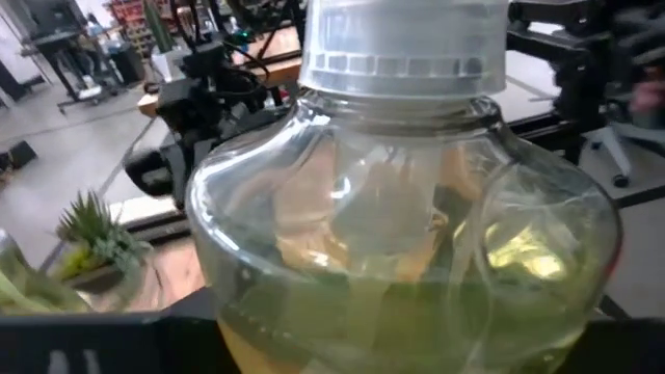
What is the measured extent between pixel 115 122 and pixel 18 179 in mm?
1172

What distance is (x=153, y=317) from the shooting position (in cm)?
3.5

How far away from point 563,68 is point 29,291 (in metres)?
0.877

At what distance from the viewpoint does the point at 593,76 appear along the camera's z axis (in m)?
0.583

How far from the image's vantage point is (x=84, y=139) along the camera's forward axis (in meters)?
3.782

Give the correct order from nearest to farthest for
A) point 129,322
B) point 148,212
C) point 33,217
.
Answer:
point 129,322 → point 148,212 → point 33,217

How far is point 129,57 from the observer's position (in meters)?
5.008

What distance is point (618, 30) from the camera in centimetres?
55.8

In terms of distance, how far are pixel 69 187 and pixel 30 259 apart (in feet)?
3.081

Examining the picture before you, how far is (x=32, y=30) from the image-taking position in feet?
14.510

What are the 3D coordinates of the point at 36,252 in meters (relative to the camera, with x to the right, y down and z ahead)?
(-1.960, 0.413, 2.188)

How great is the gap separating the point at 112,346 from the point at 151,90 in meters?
1.809

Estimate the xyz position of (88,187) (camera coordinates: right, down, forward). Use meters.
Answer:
(-2.080, -0.022, 2.815)

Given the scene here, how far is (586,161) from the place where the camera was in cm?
189.8

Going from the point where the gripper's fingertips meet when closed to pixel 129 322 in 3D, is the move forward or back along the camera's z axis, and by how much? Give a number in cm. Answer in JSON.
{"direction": "back", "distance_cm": 7.5}

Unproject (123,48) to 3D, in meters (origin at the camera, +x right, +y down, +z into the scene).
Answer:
(-3.130, -2.096, 4.919)

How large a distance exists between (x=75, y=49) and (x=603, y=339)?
630.9 centimetres

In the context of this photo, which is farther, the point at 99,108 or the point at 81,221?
the point at 99,108

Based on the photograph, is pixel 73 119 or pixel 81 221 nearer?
pixel 81 221

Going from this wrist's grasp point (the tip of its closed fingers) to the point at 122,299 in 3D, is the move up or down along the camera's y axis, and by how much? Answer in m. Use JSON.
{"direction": "down", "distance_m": 0.147}

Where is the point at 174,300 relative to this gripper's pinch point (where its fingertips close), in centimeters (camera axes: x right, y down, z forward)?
(-25.3, 14.8, 39.5)

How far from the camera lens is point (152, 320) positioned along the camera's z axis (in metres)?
0.035

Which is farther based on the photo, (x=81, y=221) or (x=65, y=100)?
(x=65, y=100)

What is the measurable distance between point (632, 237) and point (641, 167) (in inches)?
22.81

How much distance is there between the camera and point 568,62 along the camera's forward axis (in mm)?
612

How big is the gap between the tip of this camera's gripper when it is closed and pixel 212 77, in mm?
366

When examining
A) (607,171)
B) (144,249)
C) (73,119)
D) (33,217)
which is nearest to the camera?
(144,249)
